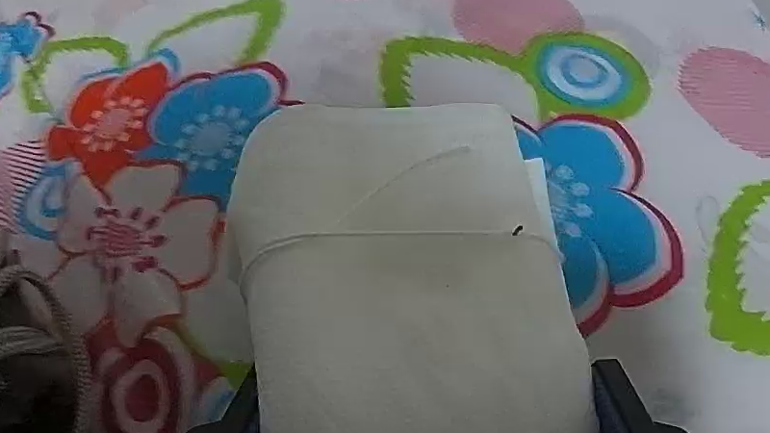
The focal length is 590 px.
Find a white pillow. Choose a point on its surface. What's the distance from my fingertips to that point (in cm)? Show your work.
Where the fingertips would meet: at (442, 384), depth ≈ 12.9 cm
White pillow: at (415, 320), depth ≈ 10.4 cm
Ahead = object depth − fingertip depth = 10.4 − 12.9 = -2.5 cm
Right of the fingertips ≈ -0.5 cm
Down from the fingertips ≈ -1.9 cm
Distance = √(ahead² + right² + down²) = √((-2.5)² + (-0.5)² + (-1.9)²) = 3.2 cm
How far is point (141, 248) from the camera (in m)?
0.167
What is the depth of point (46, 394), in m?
0.113
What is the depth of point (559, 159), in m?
0.184
